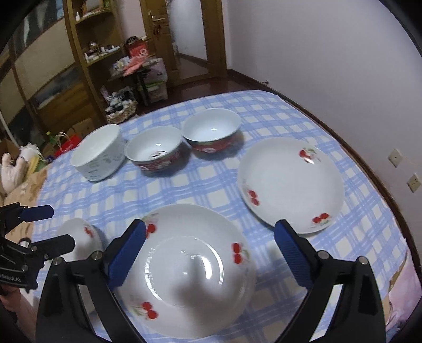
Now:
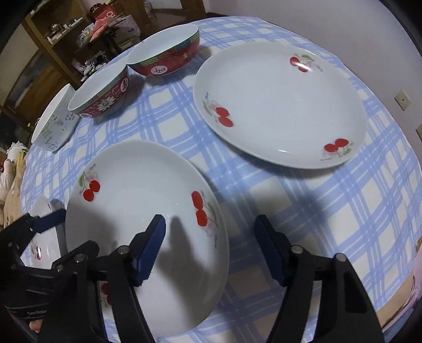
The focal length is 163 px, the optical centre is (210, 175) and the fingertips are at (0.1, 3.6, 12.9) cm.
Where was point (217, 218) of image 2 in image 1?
[250, 258]
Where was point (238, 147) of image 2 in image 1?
[262, 219]
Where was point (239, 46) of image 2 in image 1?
[268, 141]
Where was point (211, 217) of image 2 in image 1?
[245, 258]
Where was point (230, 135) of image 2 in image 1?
[257, 210]
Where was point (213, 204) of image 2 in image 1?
[248, 250]
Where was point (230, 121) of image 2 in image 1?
[257, 201]
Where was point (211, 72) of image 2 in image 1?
[248, 163]
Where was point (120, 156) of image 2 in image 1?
[180, 212]
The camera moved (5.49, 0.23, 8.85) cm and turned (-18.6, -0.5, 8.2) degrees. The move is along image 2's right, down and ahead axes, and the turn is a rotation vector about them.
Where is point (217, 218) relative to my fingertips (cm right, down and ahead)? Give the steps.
Same point in image 1: (250, 258)
Lens distortion: too large to triangulate
Estimated depth ≈ 11.2 cm
Right of the camera = (x − centre x) × depth ÷ focal length = (217 − 210) × 11.2 ÷ 163 = 0.5 cm
Down from the camera = (y − centre y) × depth ÷ focal length = (218 − 175) × 11.2 ÷ 163 = 3.0 cm
From the fingertips = (right, down, depth) − fingertips = (0.5, 3.0, 11.2) − (0.1, 3.6, 12.9) = (0.4, -0.6, -1.7) cm
Would the fingertips close on that exact spot? maybe
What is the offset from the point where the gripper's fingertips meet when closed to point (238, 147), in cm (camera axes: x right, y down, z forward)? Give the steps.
Same point in image 1: (262, 219)
Lens distortion: too large to triangulate
Estimated depth ≈ 11.9 cm
Right of the camera = (x − centre x) × depth ÷ focal length = (238 − 210) × 11.9 ÷ 163 = 2.0 cm
Down from the camera = (y − centre y) × depth ÷ focal length = (147 − 175) × 11.9 ÷ 163 = -2.0 cm
From the fingertips = (right, down, depth) − fingertips = (2.0, -2.0, 11.9) − (0.1, 3.6, 12.9) = (1.9, -5.6, -1.0) cm
Would the fingertips close on that exact spot? no
